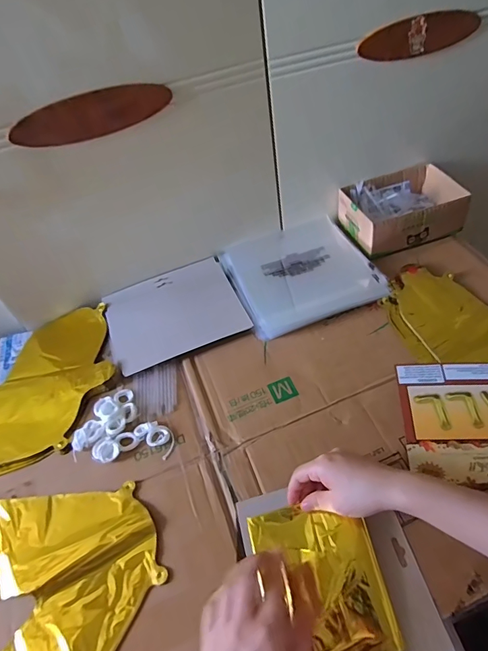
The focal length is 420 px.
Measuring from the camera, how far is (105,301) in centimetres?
70.3

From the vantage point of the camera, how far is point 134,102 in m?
0.534

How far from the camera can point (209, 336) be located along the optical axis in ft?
2.082

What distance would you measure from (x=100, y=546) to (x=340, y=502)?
0.861 feet

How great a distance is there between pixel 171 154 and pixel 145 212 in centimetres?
10.0

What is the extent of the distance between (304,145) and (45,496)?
65.0 centimetres

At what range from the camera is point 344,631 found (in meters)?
0.365

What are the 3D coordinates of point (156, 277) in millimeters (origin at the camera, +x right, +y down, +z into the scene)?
(-145, -80, 724)

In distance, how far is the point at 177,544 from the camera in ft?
1.465

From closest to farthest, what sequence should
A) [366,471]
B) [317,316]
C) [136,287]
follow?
[366,471] → [317,316] → [136,287]

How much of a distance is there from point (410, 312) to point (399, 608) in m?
0.385

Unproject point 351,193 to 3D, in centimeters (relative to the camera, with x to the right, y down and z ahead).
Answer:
(19.2, -23.3, 73.0)

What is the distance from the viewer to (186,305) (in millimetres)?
675

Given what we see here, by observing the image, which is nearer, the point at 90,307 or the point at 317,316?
the point at 317,316

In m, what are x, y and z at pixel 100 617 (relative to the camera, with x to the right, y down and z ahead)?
(-0.138, 0.285, 0.410)

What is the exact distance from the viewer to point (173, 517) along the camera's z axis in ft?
1.525

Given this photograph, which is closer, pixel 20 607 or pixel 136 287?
pixel 20 607

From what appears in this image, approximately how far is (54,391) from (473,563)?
554 mm

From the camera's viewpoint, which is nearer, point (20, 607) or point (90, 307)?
point (20, 607)

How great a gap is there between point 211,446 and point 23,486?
231 mm

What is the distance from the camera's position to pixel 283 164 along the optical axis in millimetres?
737

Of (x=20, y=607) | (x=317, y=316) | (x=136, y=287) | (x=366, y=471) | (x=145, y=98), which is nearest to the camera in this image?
(x=366, y=471)

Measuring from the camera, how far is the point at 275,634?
0.319 meters
